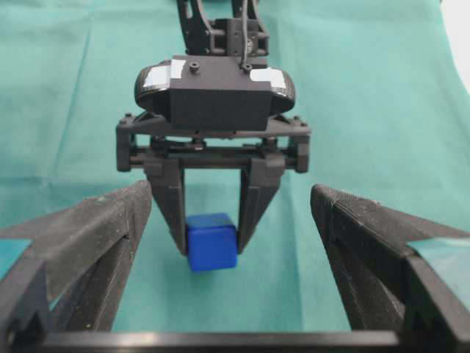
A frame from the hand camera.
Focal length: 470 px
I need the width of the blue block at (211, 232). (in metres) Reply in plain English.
About 0.036 m across.
